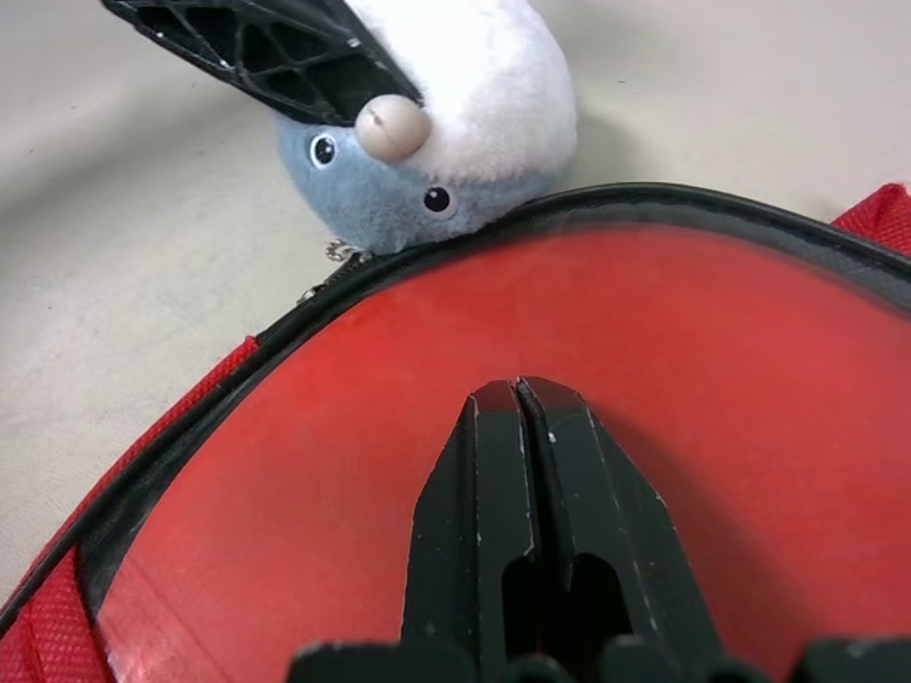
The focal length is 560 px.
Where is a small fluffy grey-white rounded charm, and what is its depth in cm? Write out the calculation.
Pixel: (393, 127)
Endpoints: (367, 103), (415, 152)
Size in the image = sqrt((415 - 367)**2 + (152 - 103)**2) = 69 px
True size ~ 1.4 cm
Depth = focal length * true size / size in the image = 560 * 1.4 / 69 = 11.4 cm
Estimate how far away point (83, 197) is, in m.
0.192
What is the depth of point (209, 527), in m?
0.105
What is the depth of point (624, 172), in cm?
16.4
